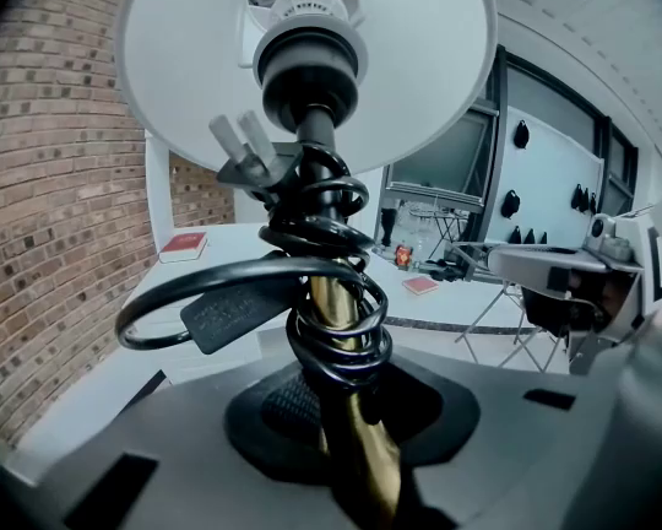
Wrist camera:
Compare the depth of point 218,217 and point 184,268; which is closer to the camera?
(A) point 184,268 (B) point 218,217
A

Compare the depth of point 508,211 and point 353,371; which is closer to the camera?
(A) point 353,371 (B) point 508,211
A

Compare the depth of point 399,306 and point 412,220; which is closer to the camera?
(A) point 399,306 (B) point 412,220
A

